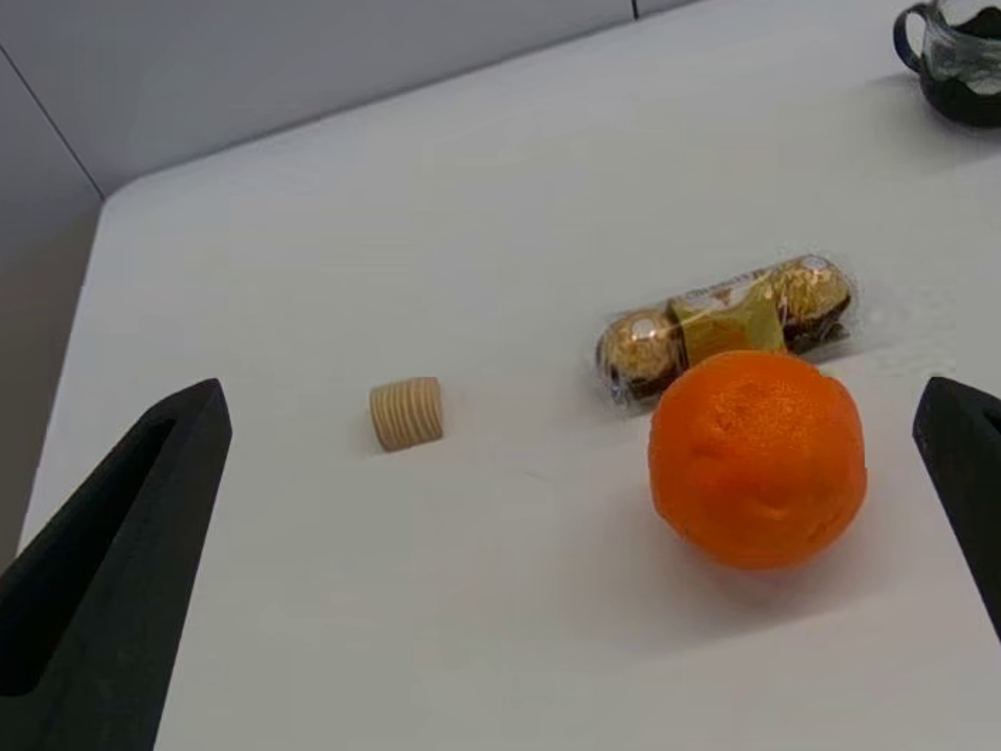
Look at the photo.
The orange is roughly 0.07m across.
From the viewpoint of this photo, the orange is 0.29m away.
